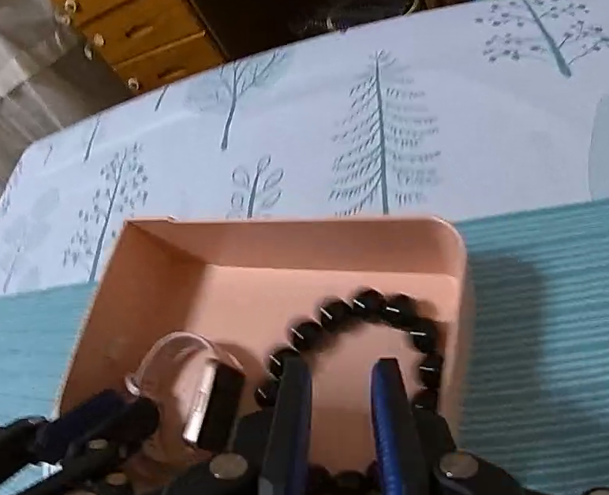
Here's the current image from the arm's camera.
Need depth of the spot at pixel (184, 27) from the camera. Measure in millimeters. 1044
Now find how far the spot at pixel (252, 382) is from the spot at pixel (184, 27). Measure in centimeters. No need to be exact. 105
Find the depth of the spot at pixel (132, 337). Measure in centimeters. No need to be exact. 25
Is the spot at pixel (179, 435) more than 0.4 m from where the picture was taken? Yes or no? No
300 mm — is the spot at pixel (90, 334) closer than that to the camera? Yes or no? Yes
